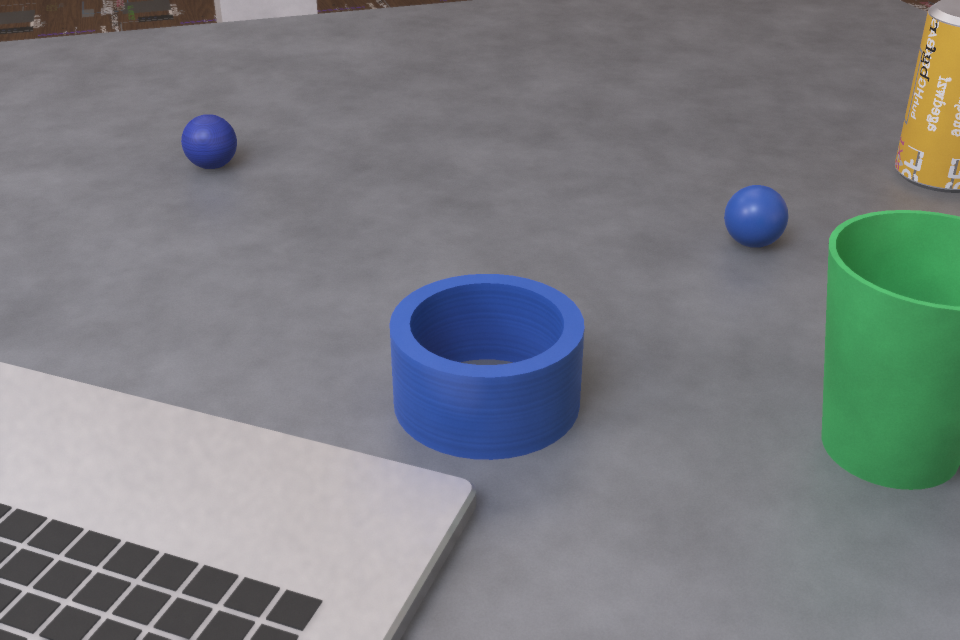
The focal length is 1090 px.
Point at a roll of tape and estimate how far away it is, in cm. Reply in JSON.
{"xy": [486, 394], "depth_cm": 50.1}
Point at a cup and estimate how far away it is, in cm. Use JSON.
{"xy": [894, 348], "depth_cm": 45.9}
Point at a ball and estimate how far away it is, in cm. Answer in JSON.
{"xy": [756, 216], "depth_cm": 67.8}
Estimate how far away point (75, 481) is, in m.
0.490
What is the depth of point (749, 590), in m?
0.450
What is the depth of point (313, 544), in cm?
45.6
